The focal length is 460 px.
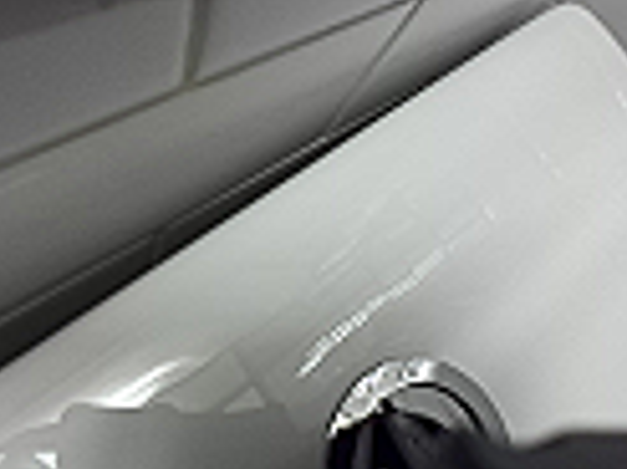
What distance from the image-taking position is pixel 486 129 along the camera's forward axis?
0.181 metres

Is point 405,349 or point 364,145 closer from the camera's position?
point 405,349

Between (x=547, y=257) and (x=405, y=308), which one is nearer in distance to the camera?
(x=405, y=308)

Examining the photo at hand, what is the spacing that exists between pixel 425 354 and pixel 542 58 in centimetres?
15.0

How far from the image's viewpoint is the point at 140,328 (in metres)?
0.121

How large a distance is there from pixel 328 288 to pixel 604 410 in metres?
0.102

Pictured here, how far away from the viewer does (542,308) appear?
158 millimetres

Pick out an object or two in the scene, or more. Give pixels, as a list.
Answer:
- button (410,389)

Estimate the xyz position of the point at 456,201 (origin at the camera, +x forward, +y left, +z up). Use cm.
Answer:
(16.4, -5.1, 1.2)

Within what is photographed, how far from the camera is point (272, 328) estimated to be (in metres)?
0.134

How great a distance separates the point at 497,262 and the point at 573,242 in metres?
0.038

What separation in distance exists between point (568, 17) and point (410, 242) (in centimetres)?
15.8

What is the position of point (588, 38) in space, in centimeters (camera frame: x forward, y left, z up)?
(22.3, -13.2, 9.4)

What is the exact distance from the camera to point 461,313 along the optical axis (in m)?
0.148

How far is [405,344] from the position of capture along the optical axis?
0.455ft

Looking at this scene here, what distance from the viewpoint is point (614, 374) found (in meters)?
0.158

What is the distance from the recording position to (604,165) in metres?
0.193
